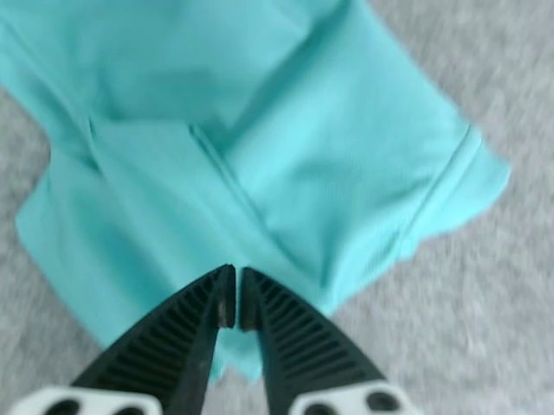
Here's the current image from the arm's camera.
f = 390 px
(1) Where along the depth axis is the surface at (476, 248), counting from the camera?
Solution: It's about 0.194 m away.
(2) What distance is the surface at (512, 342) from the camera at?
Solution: The surface at (512, 342) sits about 0.196 m away.
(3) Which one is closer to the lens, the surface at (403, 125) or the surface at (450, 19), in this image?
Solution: Pretty sure it's the surface at (403, 125).
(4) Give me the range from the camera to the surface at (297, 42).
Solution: The depth is 0.179 m.
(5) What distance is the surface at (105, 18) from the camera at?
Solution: Estimated at 0.174 m.
